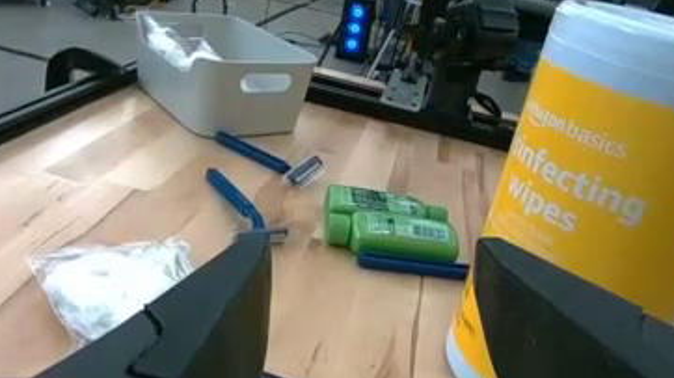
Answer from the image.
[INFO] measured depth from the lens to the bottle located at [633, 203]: 0.232 m
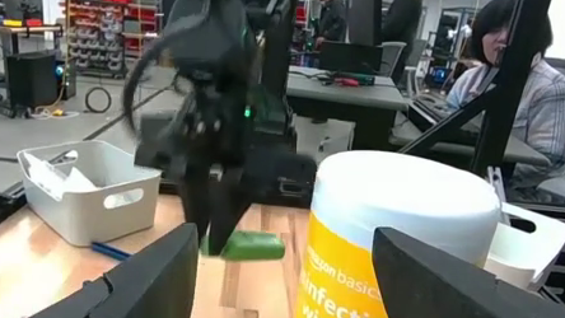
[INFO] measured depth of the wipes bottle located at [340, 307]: 0.237 m
